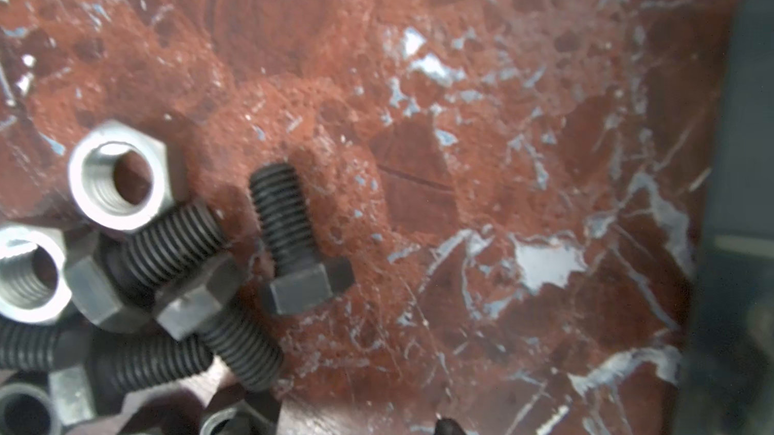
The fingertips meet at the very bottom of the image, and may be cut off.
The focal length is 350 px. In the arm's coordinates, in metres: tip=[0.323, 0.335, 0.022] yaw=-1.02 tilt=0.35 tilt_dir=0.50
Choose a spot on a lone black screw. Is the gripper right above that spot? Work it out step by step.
Lone black screw: pixel (293, 240)
Where the gripper would land: (334, 405)
Gap right in the picture ≈ -0.010 m
Gap up in the picture ≈ 0.051 m
Picture right, in the arm's axes = (cos(yaw), sin(yaw)) = (cos(-1.02), sin(-1.02)) = (0.523, -0.852)
Picture up, in the arm's axes = (-sin(yaw), cos(yaw)) = (0.852, 0.523)
Move = gap right · picture right + gap up · picture up = -0.010 · (0.523, -0.852) + 0.051 · (0.852, 0.523) = (0.038, 0.035) m
Goal = tip + move = (0.323, 0.335) + (0.038, 0.035) = (0.361, 0.370) m
Length of the move = √(0.038² + 0.035²) = 0.052 m
Lined up (within 0.02 m)? 0.052 ≥ 0.02, so no
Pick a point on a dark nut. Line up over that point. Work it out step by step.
Dark nut: pixel (268, 418)
Where the gripper would land: (334, 405)
Gap right in the picture ≈ -0.018 m
Gap up in the picture ≈ 0.003 m
Picture right, in the arm's axes = (cos(yaw), sin(yaw)) = (cos(-1.02), sin(-1.02)) = (0.523, -0.852)
Picture up, in the arm's axes = (-sin(yaw), cos(yaw)) = (0.852, 0.523)
Move = gap right · picture right + gap up · picture up = -0.018 · (0.523, -0.852) + 0.003 · (0.852, 0.523) = (-0.007, 0.017) m
Goal = tip + move = (0.323, 0.335) + (-0.007, 0.017) = (0.316, 0.352) m
Length of the move = √((-0.007)² + 0.017²) = 0.018 m
Lined up before the move (within 0.02 m)? 0.018 < 0.02, so yes
